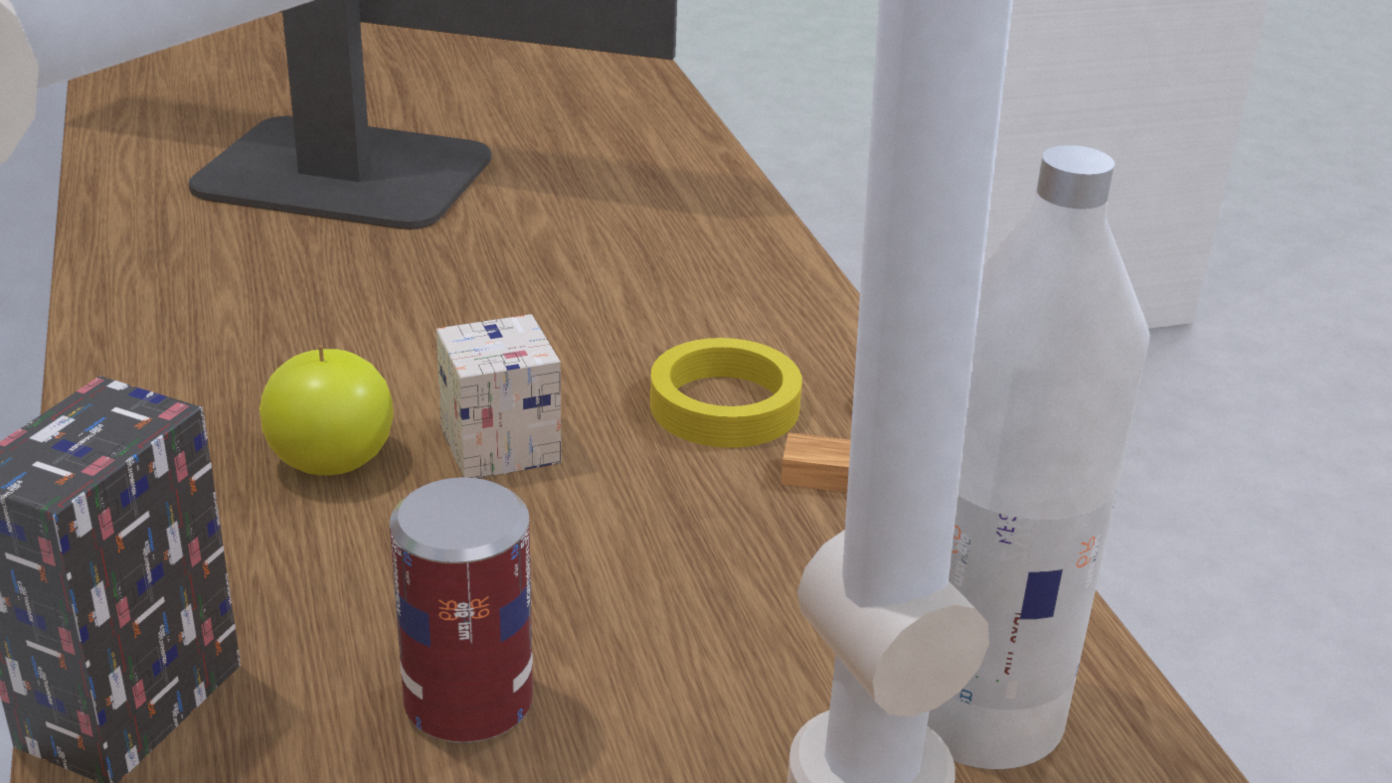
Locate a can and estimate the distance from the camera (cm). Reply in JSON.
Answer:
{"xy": [463, 608], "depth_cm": 75.0}

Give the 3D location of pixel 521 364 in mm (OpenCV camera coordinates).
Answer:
(-106, -17, 967)

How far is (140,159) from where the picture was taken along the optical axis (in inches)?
54.36

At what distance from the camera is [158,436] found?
73.3 cm

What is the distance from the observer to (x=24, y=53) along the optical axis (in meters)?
0.393

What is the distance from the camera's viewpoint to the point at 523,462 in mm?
1001

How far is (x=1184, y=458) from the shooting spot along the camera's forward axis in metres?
2.439

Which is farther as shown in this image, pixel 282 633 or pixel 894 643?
pixel 282 633

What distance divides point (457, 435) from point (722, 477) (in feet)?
0.549

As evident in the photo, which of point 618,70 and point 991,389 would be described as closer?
point 991,389

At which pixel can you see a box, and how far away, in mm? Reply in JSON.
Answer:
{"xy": [499, 395], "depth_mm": 969}

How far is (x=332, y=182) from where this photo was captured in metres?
1.333

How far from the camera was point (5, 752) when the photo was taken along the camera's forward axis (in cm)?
182.7

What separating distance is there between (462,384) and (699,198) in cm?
45.6

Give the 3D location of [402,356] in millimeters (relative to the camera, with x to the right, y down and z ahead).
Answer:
(-206, -25, 1118)

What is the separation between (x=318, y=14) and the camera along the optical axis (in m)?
1.264

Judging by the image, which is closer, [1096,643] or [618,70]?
[1096,643]

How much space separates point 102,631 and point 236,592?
0.540 feet

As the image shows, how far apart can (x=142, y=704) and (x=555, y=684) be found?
20.5cm
